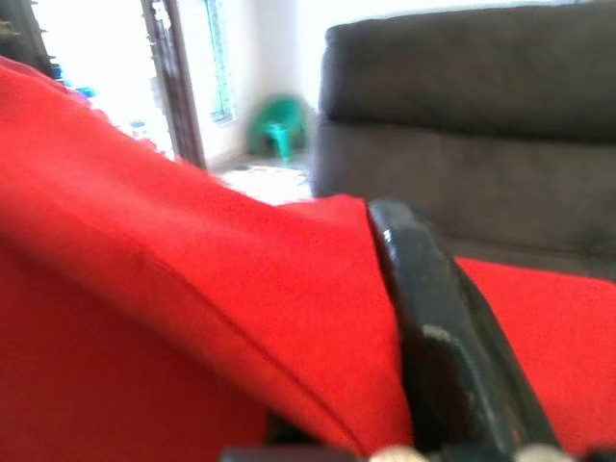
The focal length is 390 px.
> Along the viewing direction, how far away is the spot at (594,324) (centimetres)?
The spot at (594,324) is at a depth of 7.1 centimetres.
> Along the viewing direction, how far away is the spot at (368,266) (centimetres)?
The spot at (368,266) is at a depth of 6.3 centimetres.
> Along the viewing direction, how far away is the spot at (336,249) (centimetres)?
The spot at (336,249) is at a depth of 6.4 centimetres.
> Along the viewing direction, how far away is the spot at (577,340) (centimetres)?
The spot at (577,340) is at a depth of 6.9 centimetres.
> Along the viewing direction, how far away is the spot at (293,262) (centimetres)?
The spot at (293,262) is at a depth of 6.0 centimetres.
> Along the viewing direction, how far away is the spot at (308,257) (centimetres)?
The spot at (308,257) is at a depth of 6.1 centimetres.
